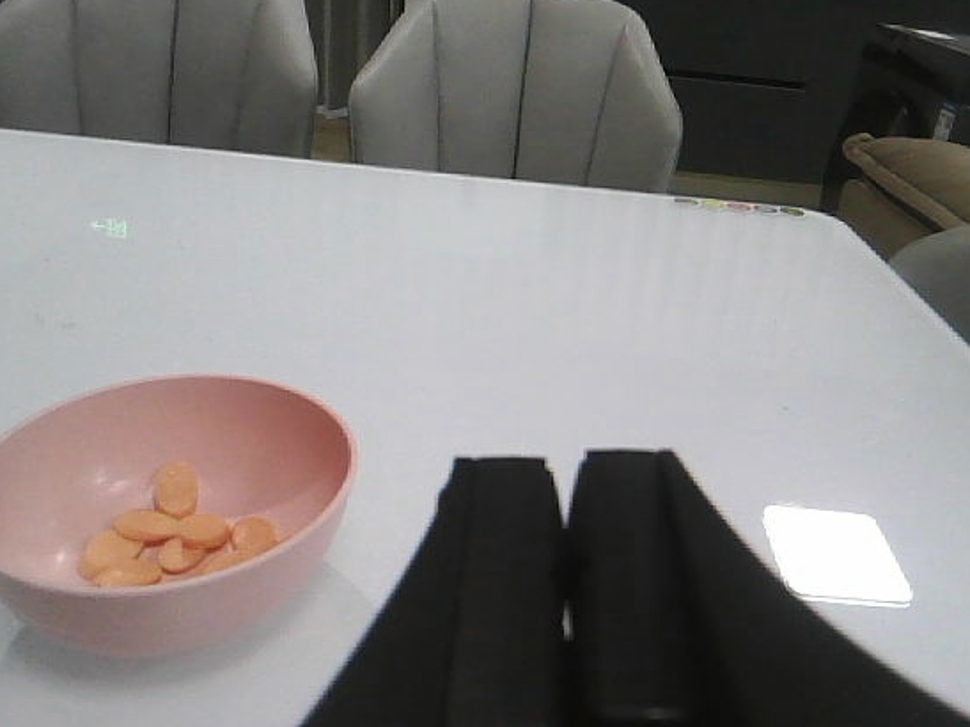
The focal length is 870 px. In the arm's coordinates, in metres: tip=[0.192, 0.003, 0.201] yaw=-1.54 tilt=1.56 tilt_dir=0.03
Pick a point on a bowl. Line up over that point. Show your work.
Bowl: pixel (272, 453)
Spot straight below the gripper: (566, 521)
Gap right in the picture ≈ -0.119 m
Gap up in the picture ≈ 0.241 m
Picture right, in the arm's axes = (cos(yaw), sin(yaw)) = (cos(-1.54), sin(-1.54)) = (0.031, -1.000)
Picture up, in the arm's axes = (-sin(yaw), cos(yaw)) = (1.000, 0.031)
Move = gap right × picture right + gap up × picture up = -0.119 × (0.031, -1.000) + 0.241 × (1.000, 0.031) = (0.237, 0.126) m
Target = tip + move = (0.192, 0.003) + (0.237, 0.126) = (0.429, 0.129) m
Distance to move = √(0.237² + 0.126²) = 0.268 m
Already lined up (within 0.02 m)? 0.268 ≥ 0.02, so no
